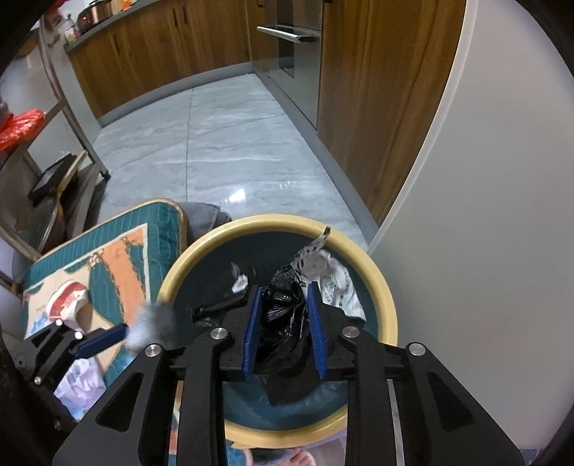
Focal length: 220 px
- How far would I have to move to get from the spot at pixel <420, 314> to the yellow-rimmed bin at <386, 305> in a straight line? Reply in plain English.
- The spot at pixel <420, 314> and the yellow-rimmed bin at <386, 305> sit about 0.047 metres from each other.
- Can you tell if the spot at pixel <324, 133> is closer to the camera than the yellow-rimmed bin at <386, 305>? (Y/N)
- N
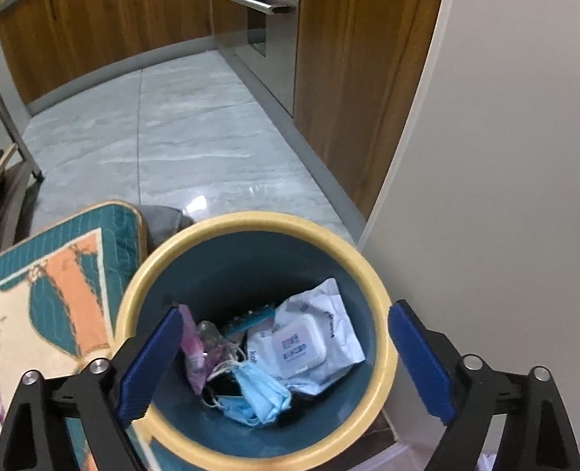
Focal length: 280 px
- How far would I have to move to get from the bin at <379, 401> to the spot at pixel <249, 103> in a straight line? Reply in plain English.
- The bin at <379, 401> and the spot at pixel <249, 103> sit about 0.990 metres from each other.
- Can you tell if the pink wrapper at <192, 349> is closer to the camera than the grey tiled floor at <178, 123>? (Y/N)
- Y
